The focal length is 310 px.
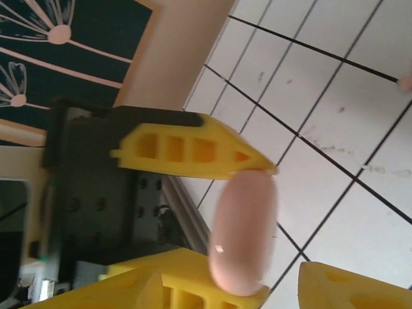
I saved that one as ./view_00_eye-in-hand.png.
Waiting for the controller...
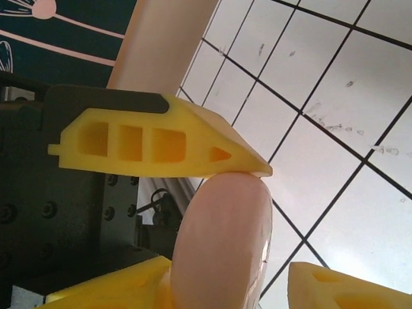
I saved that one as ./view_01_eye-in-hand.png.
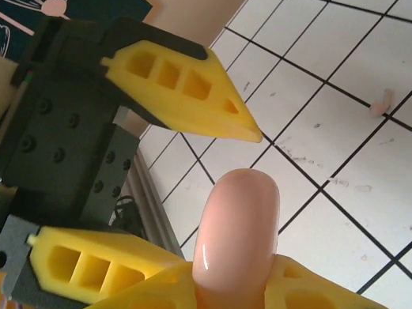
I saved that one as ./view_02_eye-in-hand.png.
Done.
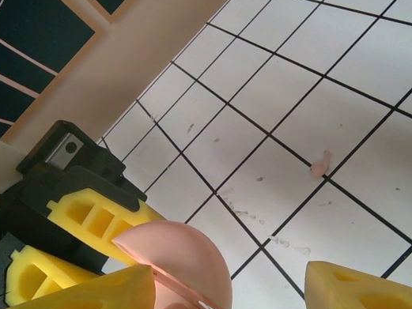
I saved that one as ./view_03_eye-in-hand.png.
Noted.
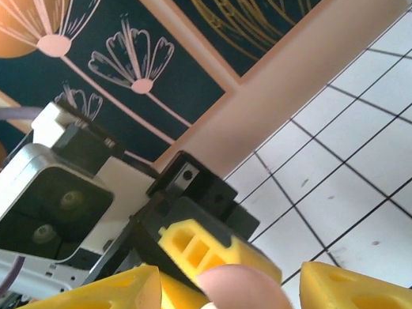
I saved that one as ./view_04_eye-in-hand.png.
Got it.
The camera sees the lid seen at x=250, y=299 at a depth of 8.7 cm.
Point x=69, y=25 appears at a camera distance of 58.4 cm.
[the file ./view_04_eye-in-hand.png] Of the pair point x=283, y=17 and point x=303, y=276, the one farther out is point x=283, y=17.
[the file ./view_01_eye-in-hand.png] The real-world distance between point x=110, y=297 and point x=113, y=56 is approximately 61.2 cm.
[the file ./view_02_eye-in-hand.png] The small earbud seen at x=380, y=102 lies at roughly 31.5 cm from the camera.
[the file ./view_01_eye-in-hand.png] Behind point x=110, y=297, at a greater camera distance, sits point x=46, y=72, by 52.0 cm.
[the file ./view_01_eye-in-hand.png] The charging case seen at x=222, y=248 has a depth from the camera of 7.4 cm.
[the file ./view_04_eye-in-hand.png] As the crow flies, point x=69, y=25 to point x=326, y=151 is 50.8 cm.
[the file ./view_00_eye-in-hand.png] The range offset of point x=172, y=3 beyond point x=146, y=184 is 44.4 cm.
